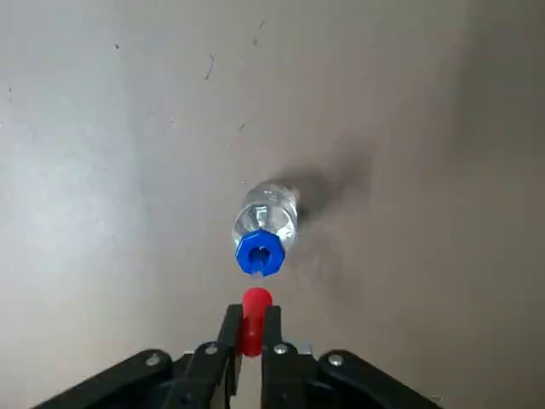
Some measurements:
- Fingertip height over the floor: 0.192 m.
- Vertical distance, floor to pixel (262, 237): 0.102 m.
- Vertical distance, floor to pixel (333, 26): 0.000 m.
